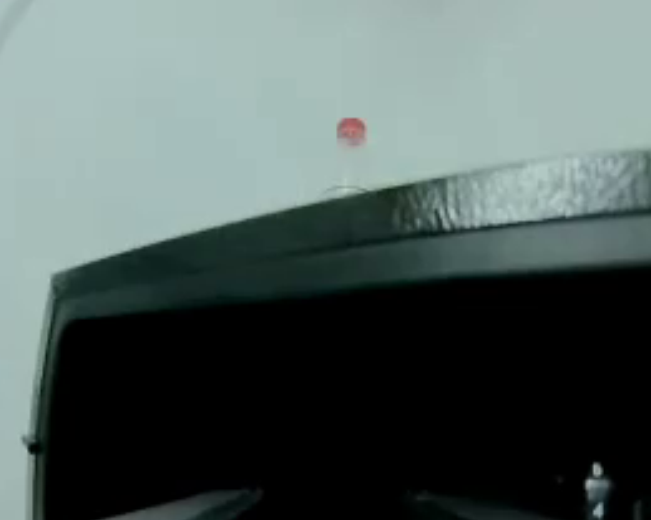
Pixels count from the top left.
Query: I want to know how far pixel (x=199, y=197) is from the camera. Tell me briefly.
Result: 570 millimetres from the camera.
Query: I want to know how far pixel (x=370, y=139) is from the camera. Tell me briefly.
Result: 724 millimetres from the camera.
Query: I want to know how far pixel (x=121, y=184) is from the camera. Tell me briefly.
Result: 532 millimetres from the camera.
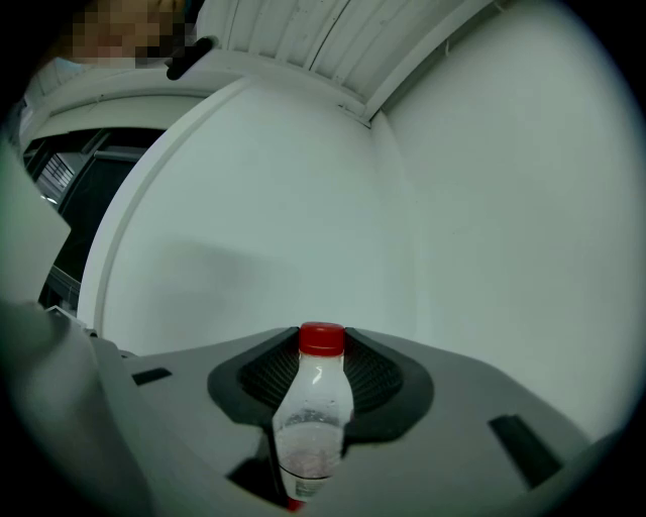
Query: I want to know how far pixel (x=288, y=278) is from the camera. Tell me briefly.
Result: 428 millimetres from the camera.
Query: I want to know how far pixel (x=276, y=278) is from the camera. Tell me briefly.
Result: 414 millimetres from the camera.
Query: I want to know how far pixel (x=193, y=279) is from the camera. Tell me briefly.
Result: 316 millimetres from the camera.
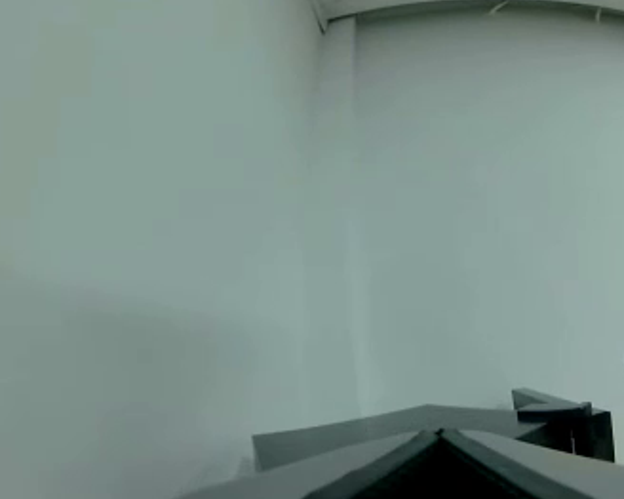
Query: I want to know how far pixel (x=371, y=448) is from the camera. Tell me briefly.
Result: 87 millimetres from the camera.
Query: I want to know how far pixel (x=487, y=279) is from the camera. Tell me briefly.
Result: 708 millimetres from the camera.
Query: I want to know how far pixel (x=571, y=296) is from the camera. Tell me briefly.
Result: 584 millimetres from the camera.
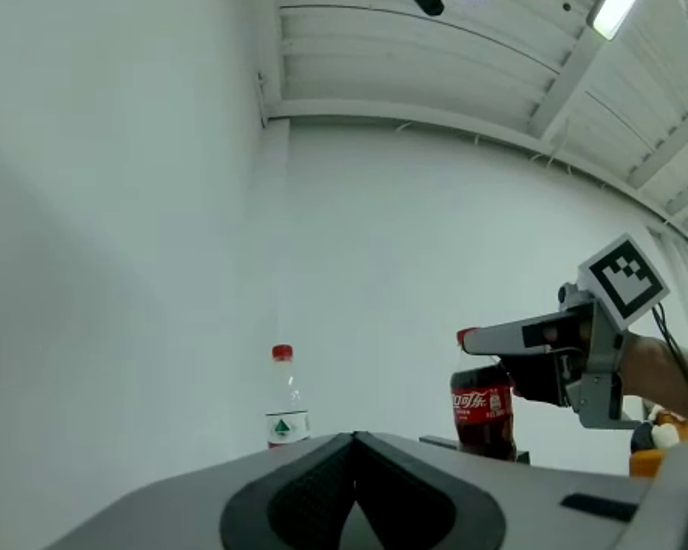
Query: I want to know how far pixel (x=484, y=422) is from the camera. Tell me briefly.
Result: 179 millimetres from the camera.
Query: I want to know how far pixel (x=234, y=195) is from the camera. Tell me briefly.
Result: 796 millimetres from the camera.
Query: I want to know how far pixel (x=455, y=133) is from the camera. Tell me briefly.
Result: 1523 millimetres from the camera.
